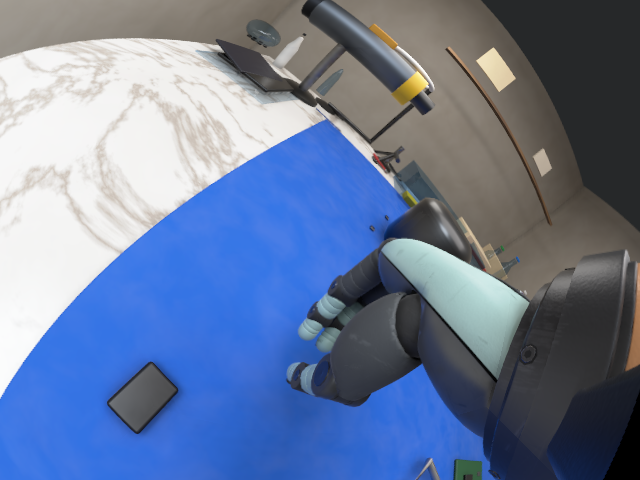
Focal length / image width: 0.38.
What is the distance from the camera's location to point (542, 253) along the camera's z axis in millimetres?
2109

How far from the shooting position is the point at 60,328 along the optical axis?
0.095 m

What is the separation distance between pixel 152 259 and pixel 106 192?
0.305 ft

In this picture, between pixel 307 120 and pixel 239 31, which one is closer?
pixel 307 120

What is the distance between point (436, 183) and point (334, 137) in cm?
223.4

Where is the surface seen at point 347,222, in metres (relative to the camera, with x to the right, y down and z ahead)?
(0.053, -0.034, 0.474)

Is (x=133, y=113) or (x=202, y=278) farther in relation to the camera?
(x=133, y=113)

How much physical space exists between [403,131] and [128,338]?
8.963 ft

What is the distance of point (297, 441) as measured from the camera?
172 mm

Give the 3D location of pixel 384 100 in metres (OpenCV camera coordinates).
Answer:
(0.668, -1.445, 2.210)

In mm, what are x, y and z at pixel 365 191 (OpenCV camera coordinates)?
(124, -133, 657)

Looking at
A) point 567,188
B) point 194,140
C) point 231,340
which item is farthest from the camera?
point 567,188

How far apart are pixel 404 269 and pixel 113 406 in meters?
0.189

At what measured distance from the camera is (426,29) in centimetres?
165.6

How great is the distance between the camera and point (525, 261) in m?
2.285

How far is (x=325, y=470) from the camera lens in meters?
0.164

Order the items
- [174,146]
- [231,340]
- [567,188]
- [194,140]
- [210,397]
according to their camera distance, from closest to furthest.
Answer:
[210,397] → [231,340] → [174,146] → [194,140] → [567,188]

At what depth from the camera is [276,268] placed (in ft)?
0.926

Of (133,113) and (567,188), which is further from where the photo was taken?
(567,188)

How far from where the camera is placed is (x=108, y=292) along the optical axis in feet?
0.452

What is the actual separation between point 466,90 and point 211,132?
2679 millimetres

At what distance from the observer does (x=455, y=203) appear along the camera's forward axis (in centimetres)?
262.6

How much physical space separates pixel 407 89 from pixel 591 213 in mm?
3120
